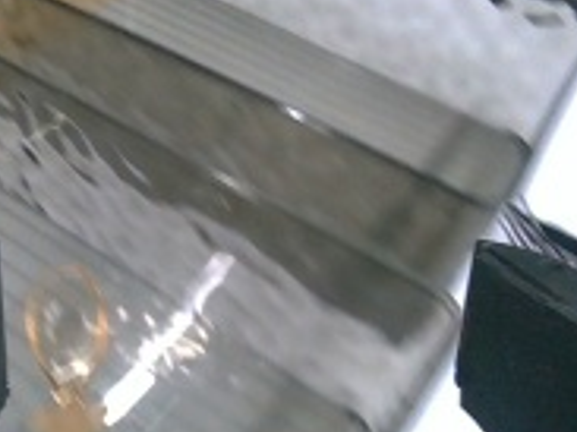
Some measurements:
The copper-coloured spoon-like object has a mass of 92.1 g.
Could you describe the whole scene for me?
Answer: The view is tilted and a bit blurry, looking at a shiny grey surface with ribbed bands and raised edges. A copper-coloured, spoon-like object is at the lower left, near a bright streak of reflected light. Dark gripper parts show at the sides, with a bright white area behind on the right.
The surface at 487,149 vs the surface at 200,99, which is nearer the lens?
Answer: the surface at 200,99
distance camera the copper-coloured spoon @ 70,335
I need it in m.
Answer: 0.24 m
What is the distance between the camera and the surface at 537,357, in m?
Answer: 0.09 m
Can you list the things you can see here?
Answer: I can see a shiny grey ribbed surface with raised edges, a copper-coloured spoon-like object, and dark gripper parts at the sides.
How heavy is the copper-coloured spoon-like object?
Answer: The copper-coloured spoon-like object has a mass of 92.1 g.
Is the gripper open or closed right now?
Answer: It looks open.
